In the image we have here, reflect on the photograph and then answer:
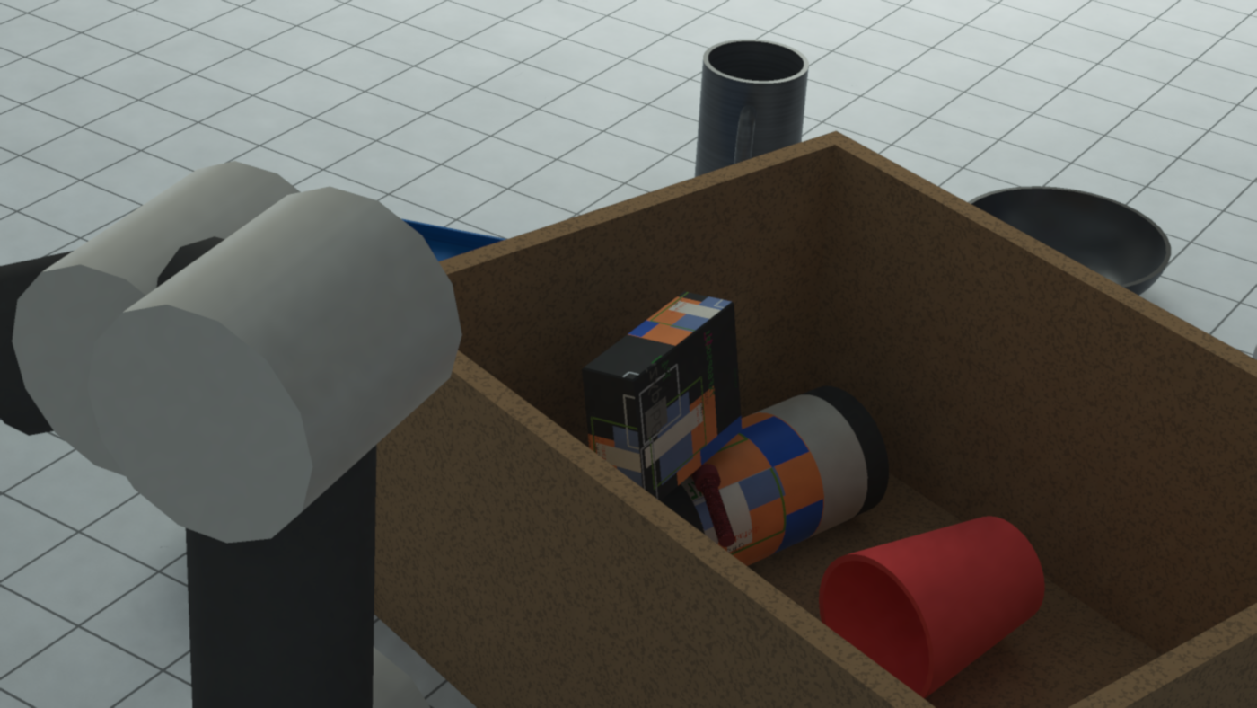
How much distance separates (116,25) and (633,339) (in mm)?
761

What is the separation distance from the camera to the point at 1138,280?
1.386 metres

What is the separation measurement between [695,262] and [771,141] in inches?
11.14

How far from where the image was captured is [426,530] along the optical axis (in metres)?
1.071

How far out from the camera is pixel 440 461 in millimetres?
1042

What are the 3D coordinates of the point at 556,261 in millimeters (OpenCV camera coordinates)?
(-34, -44, 1122)

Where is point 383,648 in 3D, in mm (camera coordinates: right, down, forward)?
(-116, 139, 1118)

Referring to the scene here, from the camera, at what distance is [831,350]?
4.157ft

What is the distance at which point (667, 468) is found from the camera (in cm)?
109.2

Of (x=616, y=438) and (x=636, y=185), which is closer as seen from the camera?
(x=616, y=438)

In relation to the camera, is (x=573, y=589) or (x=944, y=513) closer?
(x=573, y=589)

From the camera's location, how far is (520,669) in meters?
1.041

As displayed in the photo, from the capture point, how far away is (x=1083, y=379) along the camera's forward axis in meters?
1.124

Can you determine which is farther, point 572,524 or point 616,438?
point 616,438

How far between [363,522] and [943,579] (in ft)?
1.233

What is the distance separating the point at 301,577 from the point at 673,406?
1.149 ft

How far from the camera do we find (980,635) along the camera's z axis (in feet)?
3.532
